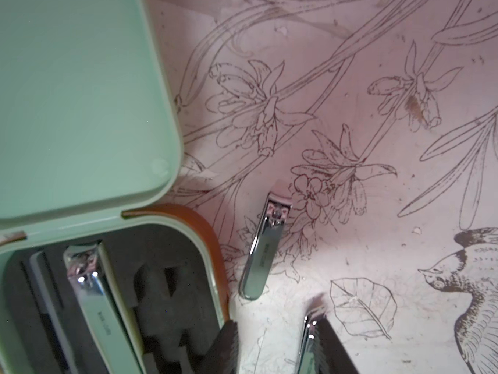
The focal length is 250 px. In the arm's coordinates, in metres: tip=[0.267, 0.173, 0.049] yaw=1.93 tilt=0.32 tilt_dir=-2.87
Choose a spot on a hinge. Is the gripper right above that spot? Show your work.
Hinge: pixel (75, 225)
Going straight down, the gripper lands at: (276, 279)
Error right in the picture ~ -0.091 m
Error up in the picture ~ 0.034 m
Picture right, in the arm's axes = (cos(yaw), sin(yaw)) = (cos(1.93), sin(1.93)) = (-0.352, 0.936)
Picture up, in the arm's axes = (-sin(yaw), cos(yaw)) = (-0.936, -0.352)
Move = error right * picture right + error up * picture up = -0.091 * (-0.352, 0.936) + 0.034 * (-0.936, -0.352) = (0.000, -0.097) m
Target = tip + move = (0.267, 0.173) + (0.000, -0.097) = (0.267, 0.076) m
Length of the move = sqrt(0.000**2 + (-0.097)**2) = 0.097 m
Lined up (within 0.02 m)? 0.097 >= 0.02, so no
